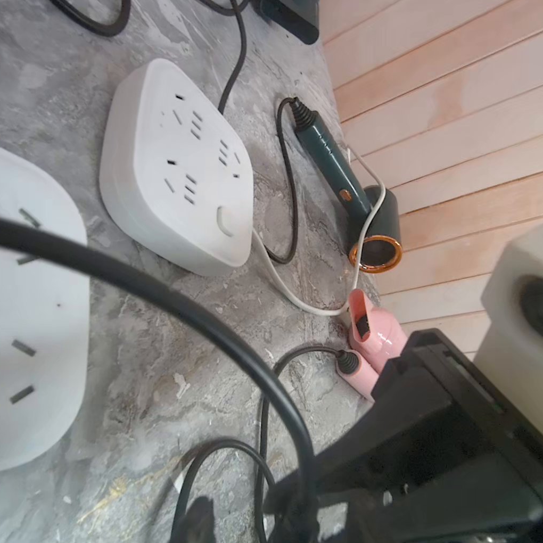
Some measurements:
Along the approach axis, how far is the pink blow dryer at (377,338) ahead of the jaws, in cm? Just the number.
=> 30.0
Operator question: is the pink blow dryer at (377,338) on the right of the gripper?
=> Yes
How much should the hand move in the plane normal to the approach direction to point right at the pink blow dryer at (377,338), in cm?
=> 11.4 to the right, 13.8 down
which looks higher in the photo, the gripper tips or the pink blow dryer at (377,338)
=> The pink blow dryer at (377,338)
